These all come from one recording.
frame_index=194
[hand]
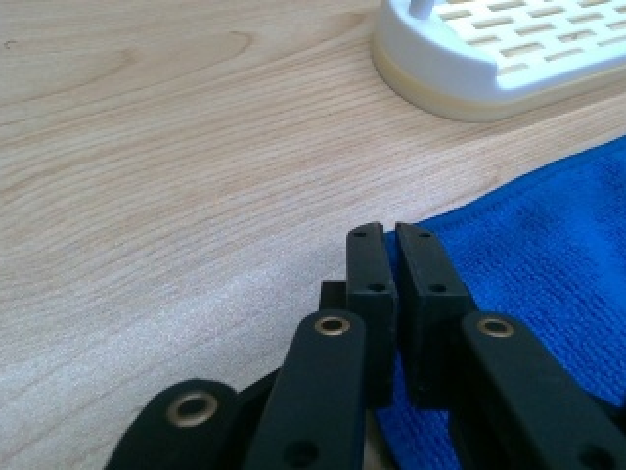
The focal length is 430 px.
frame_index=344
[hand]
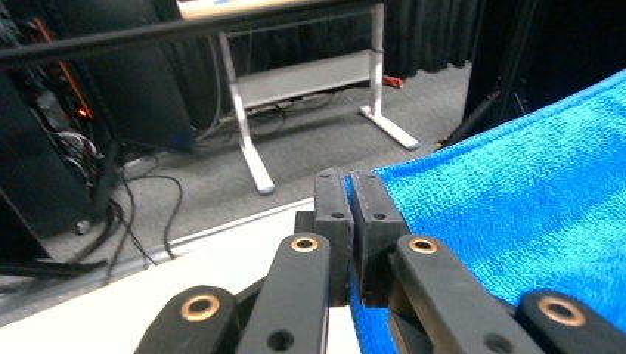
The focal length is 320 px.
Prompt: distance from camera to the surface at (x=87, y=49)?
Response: around 0.715 m

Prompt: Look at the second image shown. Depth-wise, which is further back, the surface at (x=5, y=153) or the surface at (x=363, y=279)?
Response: the surface at (x=5, y=153)

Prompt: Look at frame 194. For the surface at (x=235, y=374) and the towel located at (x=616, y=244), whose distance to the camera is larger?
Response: the towel located at (x=616, y=244)

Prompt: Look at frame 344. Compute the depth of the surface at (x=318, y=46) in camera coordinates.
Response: around 1.893 m

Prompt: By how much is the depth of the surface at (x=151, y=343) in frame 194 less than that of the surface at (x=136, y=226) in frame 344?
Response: 1.201 m

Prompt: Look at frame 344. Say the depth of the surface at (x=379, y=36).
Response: around 1.540 m

